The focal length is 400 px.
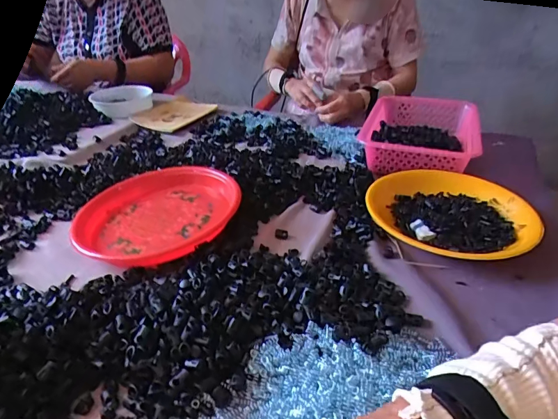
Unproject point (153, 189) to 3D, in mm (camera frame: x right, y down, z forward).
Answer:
(-220, -35, 695)

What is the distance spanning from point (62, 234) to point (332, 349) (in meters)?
0.471

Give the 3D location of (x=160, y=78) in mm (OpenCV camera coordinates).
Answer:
(-418, -460, 1401)

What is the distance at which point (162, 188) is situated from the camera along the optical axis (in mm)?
700

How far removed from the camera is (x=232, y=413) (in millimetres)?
372

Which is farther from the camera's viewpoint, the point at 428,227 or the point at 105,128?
the point at 105,128

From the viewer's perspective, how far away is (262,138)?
0.935m

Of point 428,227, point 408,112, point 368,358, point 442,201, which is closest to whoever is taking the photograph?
point 368,358

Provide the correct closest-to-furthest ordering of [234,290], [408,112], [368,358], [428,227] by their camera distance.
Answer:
1. [368,358]
2. [234,290]
3. [428,227]
4. [408,112]

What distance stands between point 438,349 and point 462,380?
0.181 meters

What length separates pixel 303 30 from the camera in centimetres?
114.0

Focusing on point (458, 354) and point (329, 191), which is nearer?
point (458, 354)

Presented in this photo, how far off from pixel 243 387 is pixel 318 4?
1011 millimetres

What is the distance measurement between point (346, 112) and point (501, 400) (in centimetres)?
83.6

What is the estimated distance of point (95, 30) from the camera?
4.176 feet

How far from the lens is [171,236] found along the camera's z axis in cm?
58.4

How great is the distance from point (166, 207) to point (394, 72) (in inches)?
32.65

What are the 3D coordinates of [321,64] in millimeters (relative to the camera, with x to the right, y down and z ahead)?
(120, -415, 1135)

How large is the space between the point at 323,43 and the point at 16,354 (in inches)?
39.90

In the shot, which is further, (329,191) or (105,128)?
(105,128)

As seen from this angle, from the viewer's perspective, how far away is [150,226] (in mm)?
621

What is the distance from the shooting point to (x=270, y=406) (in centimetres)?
37.2

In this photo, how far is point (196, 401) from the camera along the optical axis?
14.77 inches
